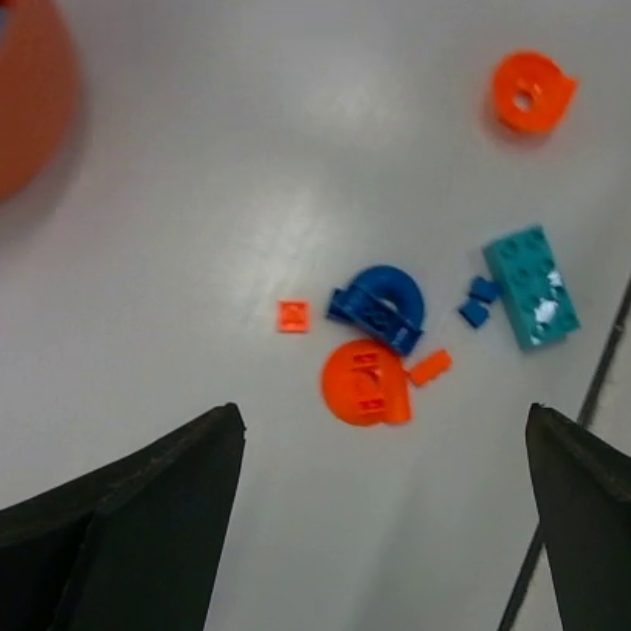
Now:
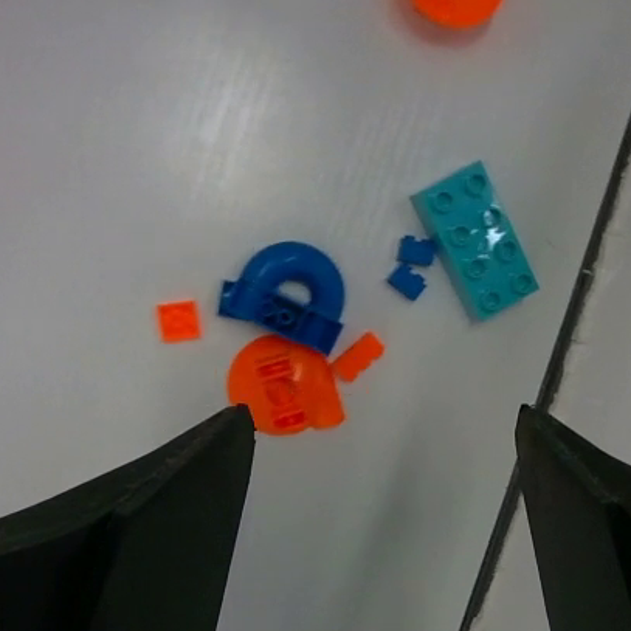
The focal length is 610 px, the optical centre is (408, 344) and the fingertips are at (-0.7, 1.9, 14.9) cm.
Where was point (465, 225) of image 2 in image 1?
[525, 268]
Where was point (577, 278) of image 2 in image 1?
[610, 332]
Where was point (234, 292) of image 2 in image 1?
[342, 296]
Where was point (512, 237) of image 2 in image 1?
[561, 283]
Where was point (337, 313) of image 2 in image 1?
[417, 324]
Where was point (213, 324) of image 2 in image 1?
[319, 322]
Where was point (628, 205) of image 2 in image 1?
out of view
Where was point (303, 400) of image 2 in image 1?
[381, 395]
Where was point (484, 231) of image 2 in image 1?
[540, 275]
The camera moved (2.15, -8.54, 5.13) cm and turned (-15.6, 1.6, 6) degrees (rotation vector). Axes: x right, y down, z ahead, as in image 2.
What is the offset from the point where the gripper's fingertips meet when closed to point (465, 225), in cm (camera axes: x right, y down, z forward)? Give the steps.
In image 1: (525, 268)
Lens distortion: small
Corrected for the turn = (525, 268) rotated by (15.6, -1.6, -6) degrees = (497, 78)
Disparity in y = 78 - 225 = -147 px
Pixels from centre = 78 - 344 = -266 px
Depth = (focal length * move down - pixels from centre * move ahead) / disparity = (610 * (-8.54) - (-266) * 5.13) / (-147) = (-5209.4 - (-1364.58)) / (-147) = -3844.82 / (-147) = 26.2 cm
Right of the camera = (x - centre x) * depth / focal length = (465 - 408) * 26.2 / 610 = 2.4 cm
Down from the camera = (y - centre y) * depth / focal length = (225 - 344) * 26.2 / 610 = -5.1 cm
Offset = (right, down, depth) - fingertips = (2.4, -5.1, 26.2) - (-0.7, 1.9, 14.9) = (3.1, -7.0, 11.3) cm
Between the fingers? no
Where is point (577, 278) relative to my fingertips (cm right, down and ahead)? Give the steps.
In image 1: (610, 332)
Lens distortion: small
Corrected for the turn = (610, 332) rotated by (15.6, -1.6, -6) degrees = (589, 140)
Disparity in y = 140 - 278 = -138 px
Pixels from centre = 140 - 344 = -204 px
Depth = (focal length * move down - pixels from centre * move ahead) / disparity = (610 * (-8.54) - (-204) * 5.13) / (-138) = (-5209.4 - (-1046.52)) / (-138) = -4162.88 / (-138) = 30.2 cm
Right of the camera = (x - centre x) * depth / focal length = (577 - 408) * 30.2 / 610 = 8.4 cm
Down from the camera = (y - centre y) * depth / focal length = (278 - 344) * 30.2 / 610 = -3.3 cm
Offset = (right, down, depth) - fingertips = (8.4, -3.3, 30.2) - (-0.7, 1.9, 14.9) = (9.1, -5.2, 15.3) cm
Between the fingers? no
